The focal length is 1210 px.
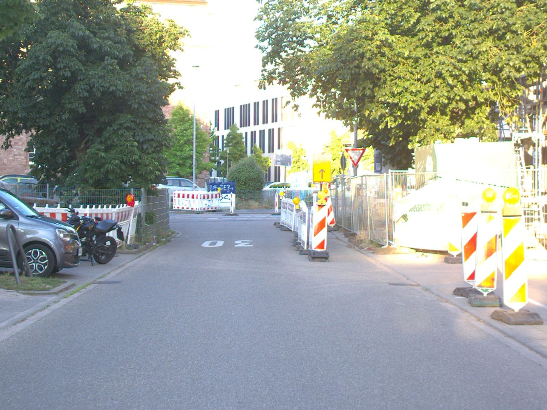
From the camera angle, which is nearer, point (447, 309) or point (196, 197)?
point (447, 309)

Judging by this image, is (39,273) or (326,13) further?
(326,13)

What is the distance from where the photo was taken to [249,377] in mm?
9915

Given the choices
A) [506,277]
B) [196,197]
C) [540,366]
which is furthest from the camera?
[196,197]

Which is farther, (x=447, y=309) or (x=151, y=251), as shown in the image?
(x=151, y=251)

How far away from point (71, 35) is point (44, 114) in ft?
8.12

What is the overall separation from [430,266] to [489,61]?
678 cm

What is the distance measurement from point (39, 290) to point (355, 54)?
1446cm

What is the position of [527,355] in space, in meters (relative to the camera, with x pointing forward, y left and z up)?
(11.92, -2.49, -1.47)

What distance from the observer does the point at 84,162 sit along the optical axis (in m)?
33.2

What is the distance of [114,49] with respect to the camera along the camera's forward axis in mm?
32688

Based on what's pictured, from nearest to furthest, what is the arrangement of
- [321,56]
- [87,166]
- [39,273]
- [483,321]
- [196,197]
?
[483,321], [39,273], [321,56], [87,166], [196,197]

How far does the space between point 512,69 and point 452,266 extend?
309 inches

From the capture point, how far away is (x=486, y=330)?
1412cm

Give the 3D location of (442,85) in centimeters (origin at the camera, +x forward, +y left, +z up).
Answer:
(3067, -428, 300)

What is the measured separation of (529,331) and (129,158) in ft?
64.3

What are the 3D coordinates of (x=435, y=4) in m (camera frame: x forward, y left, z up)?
(32.53, -4.35, 5.36)

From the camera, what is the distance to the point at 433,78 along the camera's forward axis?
103ft

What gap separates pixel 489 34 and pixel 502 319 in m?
16.7

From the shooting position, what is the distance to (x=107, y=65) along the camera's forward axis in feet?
109

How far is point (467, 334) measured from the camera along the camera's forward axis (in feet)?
44.3

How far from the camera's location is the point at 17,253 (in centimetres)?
2022

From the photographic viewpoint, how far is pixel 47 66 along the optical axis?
31.3 m
